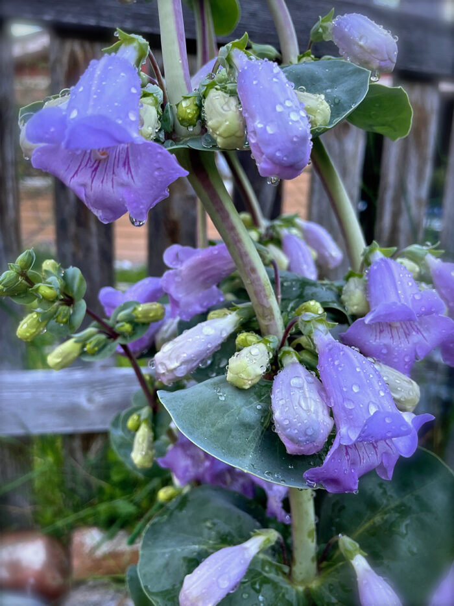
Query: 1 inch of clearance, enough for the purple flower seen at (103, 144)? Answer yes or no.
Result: no
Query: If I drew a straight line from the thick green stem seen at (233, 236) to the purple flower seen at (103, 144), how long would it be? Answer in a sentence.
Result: That's roughly 2.5 inches.
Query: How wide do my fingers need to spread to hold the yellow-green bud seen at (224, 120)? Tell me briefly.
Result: Maybe 0.4 inches.
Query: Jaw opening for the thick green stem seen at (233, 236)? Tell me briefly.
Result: roughly 0.3 inches
